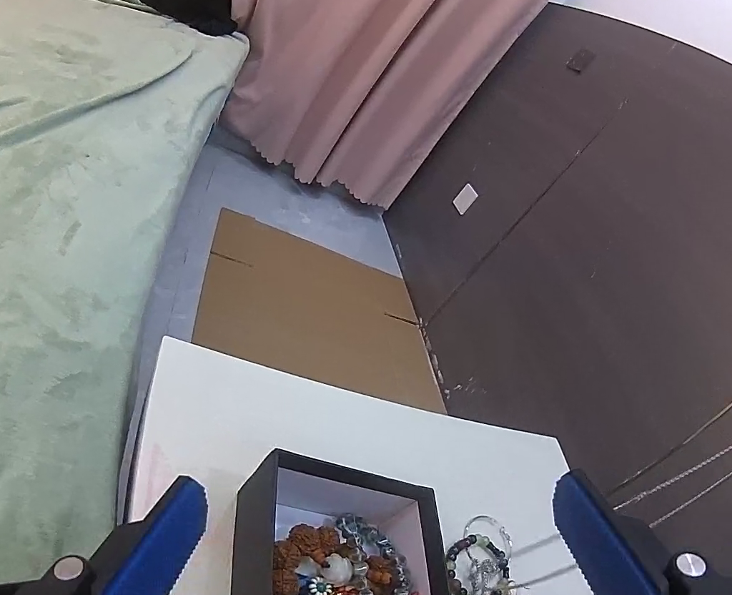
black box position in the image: x=341, y=563
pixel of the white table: x=251, y=402
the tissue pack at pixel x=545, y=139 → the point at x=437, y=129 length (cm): not in frame
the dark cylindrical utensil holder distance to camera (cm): not visible
